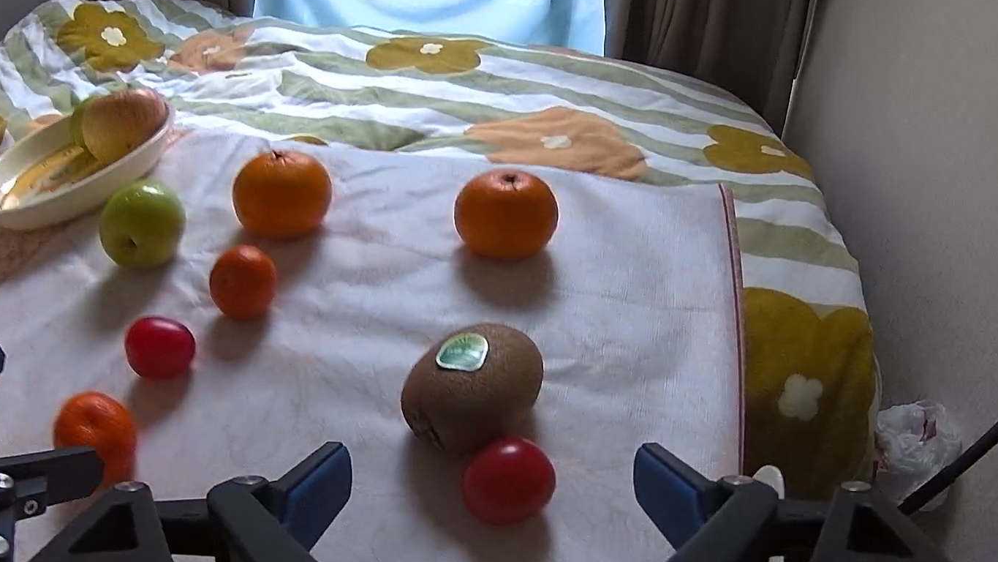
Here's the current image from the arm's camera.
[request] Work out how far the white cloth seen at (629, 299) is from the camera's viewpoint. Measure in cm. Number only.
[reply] 28.3
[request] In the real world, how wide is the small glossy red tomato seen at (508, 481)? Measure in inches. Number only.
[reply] 1.3
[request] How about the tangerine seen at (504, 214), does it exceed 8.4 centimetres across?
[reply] no
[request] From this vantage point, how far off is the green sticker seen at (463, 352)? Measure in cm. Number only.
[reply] 20.5
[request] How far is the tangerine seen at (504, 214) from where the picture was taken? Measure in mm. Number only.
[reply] 284
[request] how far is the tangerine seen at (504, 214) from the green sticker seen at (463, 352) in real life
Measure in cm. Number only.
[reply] 10.6
